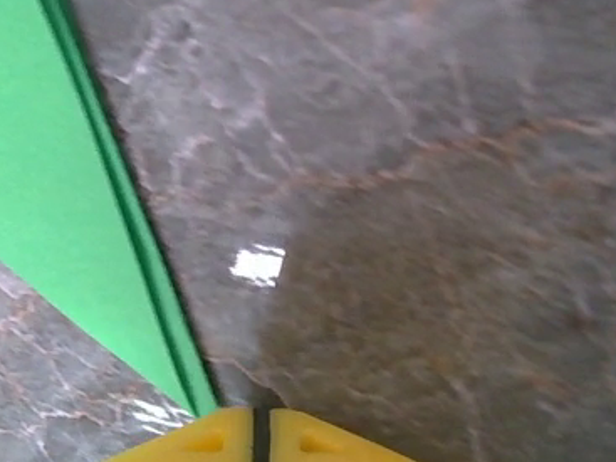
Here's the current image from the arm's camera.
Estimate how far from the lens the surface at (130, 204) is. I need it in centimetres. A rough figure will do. 9 centimetres.
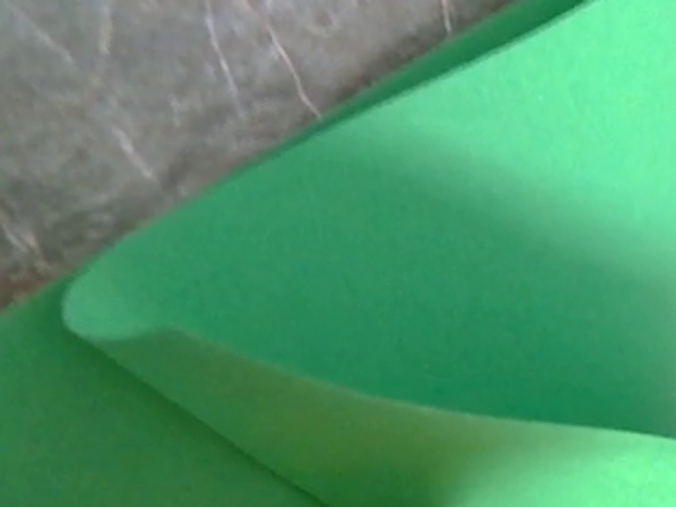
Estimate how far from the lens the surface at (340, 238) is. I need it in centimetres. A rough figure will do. 8 centimetres.
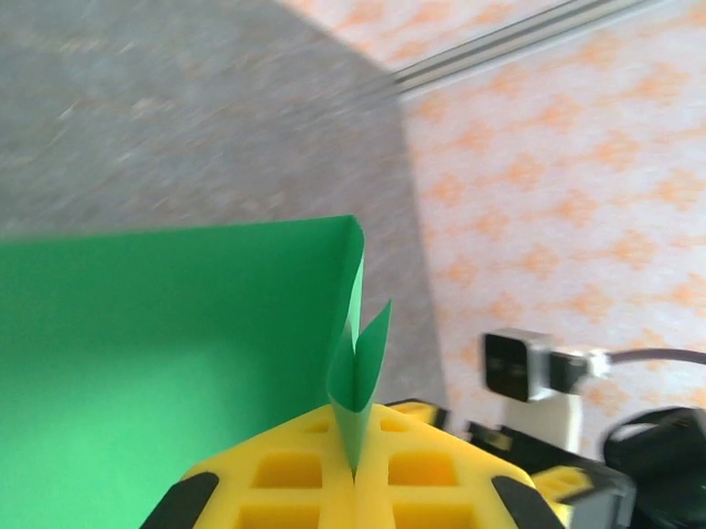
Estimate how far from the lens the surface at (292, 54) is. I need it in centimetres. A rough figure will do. 46 centimetres.
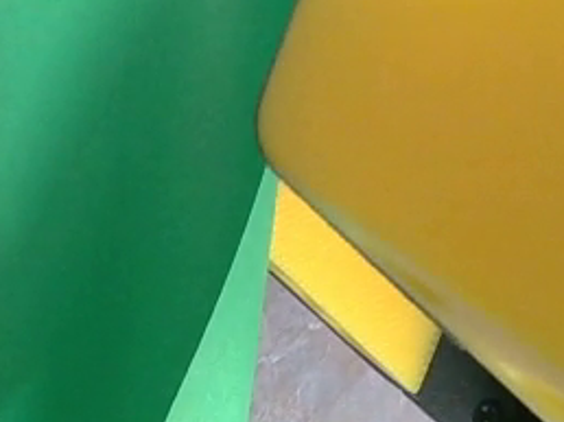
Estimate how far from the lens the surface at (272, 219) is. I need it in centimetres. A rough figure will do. 13 centimetres.
